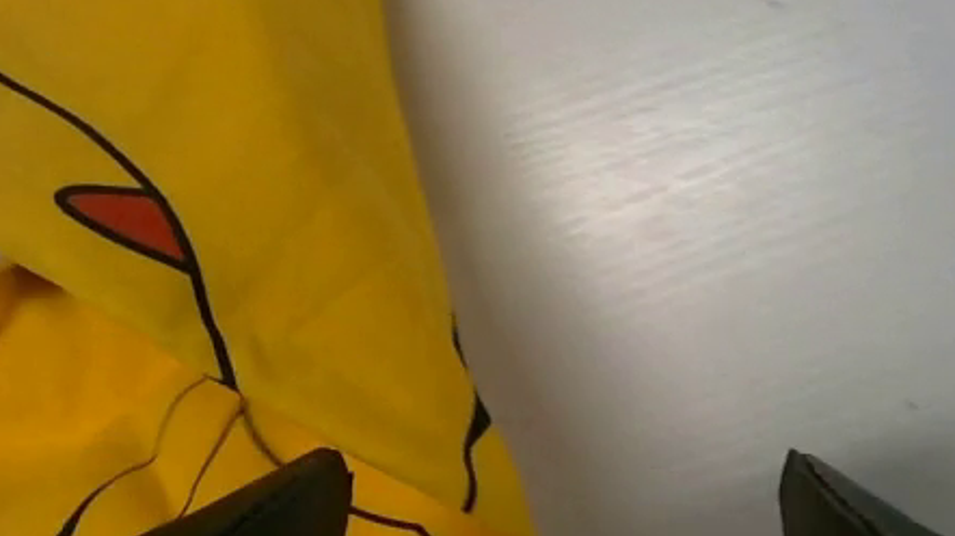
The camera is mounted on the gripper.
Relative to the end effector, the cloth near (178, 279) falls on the left.
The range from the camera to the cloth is 17.8 centimetres.
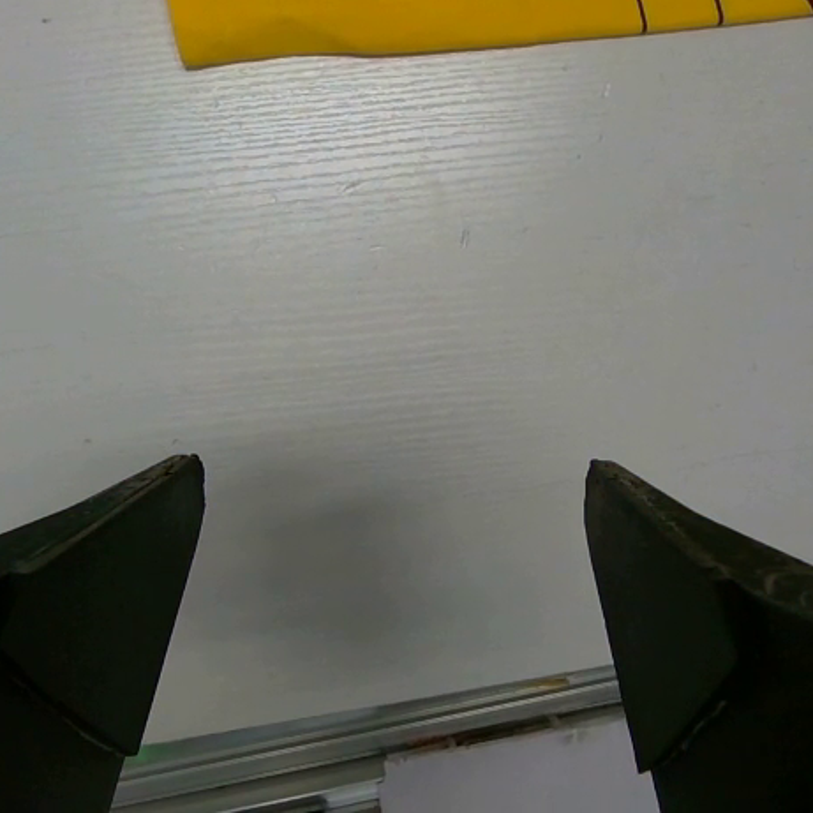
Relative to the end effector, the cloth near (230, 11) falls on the left.
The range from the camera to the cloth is 25.2 centimetres.
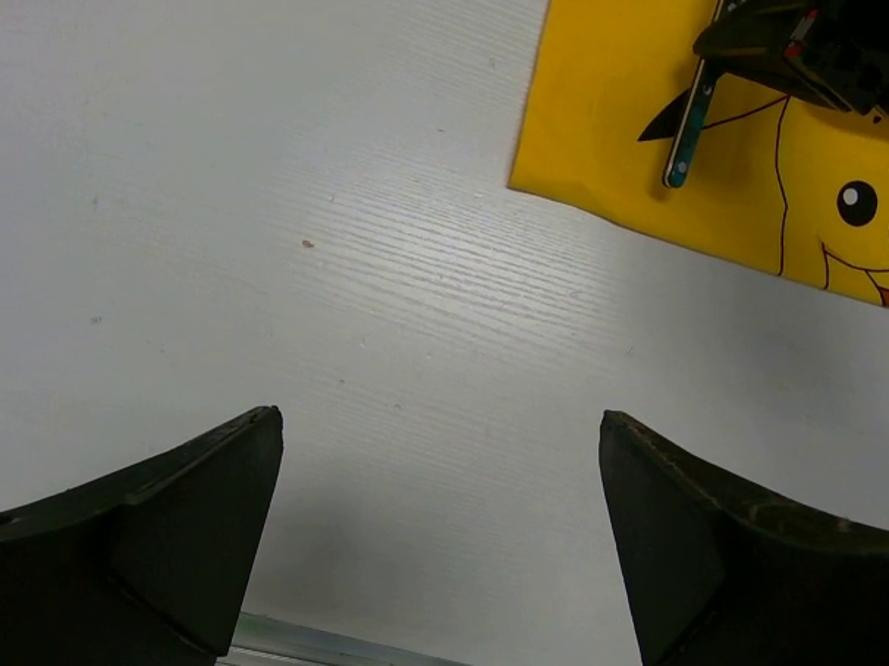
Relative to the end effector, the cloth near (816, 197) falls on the right.
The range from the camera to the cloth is 36.2 centimetres.
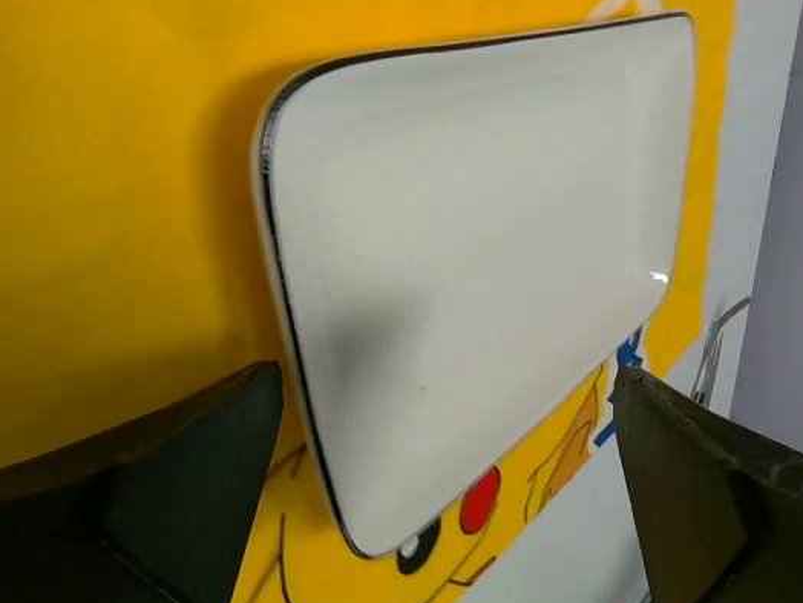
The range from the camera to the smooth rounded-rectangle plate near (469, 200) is 21.9 centimetres.
